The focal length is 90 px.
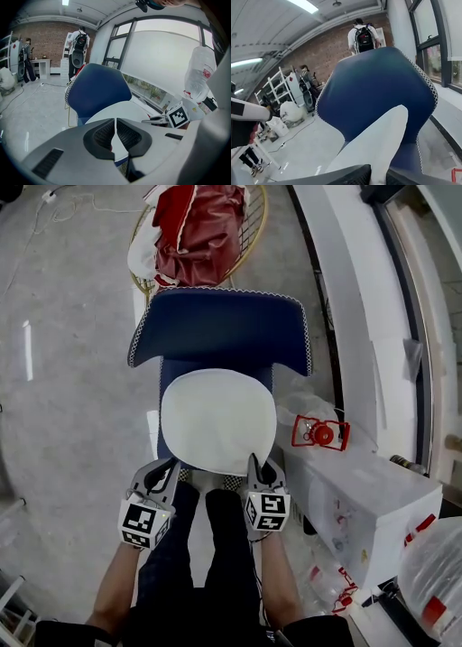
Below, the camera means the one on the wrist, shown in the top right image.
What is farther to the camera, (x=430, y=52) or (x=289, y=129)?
(x=289, y=129)

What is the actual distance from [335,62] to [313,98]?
60.33 inches

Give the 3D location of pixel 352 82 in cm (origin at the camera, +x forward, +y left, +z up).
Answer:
(36.5, -2.2, 3.6)

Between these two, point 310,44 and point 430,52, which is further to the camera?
point 310,44

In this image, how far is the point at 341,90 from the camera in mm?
392

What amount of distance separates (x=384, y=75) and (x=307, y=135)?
208.8 cm

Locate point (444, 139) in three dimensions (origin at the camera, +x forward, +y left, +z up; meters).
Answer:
(0.532, -0.995, -0.428)

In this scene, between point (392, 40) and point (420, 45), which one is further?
point (392, 40)

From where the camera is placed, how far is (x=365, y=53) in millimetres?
369

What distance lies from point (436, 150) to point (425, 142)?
0.523ft

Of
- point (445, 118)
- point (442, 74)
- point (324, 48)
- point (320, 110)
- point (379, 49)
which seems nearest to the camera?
point (379, 49)

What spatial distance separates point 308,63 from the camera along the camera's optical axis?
4043 mm

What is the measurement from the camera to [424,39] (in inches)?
54.31

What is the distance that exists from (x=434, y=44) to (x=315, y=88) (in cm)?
331.8

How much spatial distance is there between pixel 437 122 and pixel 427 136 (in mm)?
225

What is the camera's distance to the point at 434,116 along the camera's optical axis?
2.614ft

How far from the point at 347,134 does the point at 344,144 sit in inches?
2.91

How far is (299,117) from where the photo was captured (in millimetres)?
2931

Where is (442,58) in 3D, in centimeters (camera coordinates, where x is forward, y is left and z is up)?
(85.0, -120.3, 56.2)

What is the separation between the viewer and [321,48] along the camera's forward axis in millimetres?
3719

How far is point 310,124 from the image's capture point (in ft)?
8.200

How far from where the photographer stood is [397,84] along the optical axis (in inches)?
10.41

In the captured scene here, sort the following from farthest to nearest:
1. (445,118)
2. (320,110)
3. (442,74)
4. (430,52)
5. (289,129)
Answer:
(289,129) → (430,52) → (442,74) → (445,118) → (320,110)
